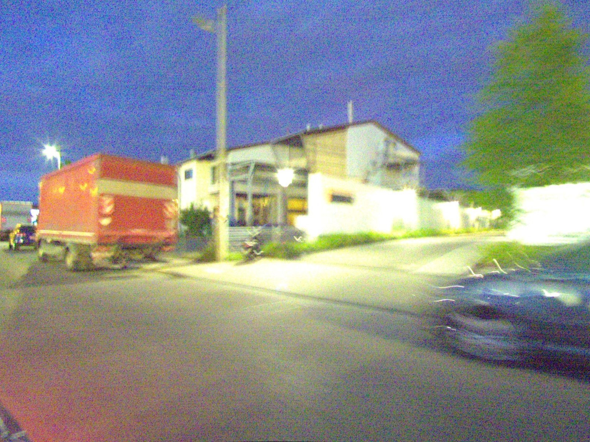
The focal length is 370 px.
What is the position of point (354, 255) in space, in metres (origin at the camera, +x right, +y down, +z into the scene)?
(2.58, 1.46, 16.24)

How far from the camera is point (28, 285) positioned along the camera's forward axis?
29.9 ft

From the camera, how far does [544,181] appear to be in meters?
12.9

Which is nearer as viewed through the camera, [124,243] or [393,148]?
[124,243]

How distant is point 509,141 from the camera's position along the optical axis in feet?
38.3

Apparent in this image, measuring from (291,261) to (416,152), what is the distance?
37204 millimetres

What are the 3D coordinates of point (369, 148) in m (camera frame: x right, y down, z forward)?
(8.29, -7.82, 41.44)

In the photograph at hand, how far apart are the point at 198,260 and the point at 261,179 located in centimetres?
2349

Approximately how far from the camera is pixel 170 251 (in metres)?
12.0

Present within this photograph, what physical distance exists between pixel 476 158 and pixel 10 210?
41.0m

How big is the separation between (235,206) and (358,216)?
1703 centimetres

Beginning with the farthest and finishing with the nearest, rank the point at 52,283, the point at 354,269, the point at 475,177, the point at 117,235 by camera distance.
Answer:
the point at 475,177, the point at 354,269, the point at 117,235, the point at 52,283

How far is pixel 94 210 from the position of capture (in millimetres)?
10280

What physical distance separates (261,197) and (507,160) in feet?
106

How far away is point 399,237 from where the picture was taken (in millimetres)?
26758

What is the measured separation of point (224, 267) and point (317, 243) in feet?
20.4

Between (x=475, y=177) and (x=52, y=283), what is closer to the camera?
(x=52, y=283)

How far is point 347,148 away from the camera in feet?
129

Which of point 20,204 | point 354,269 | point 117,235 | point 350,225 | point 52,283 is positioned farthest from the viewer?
point 20,204

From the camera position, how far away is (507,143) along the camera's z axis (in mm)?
13502

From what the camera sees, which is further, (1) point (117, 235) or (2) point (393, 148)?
(2) point (393, 148)

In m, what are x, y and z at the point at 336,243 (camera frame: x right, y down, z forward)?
(2.15, 1.12, 18.98)

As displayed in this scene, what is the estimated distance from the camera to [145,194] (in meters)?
11.3
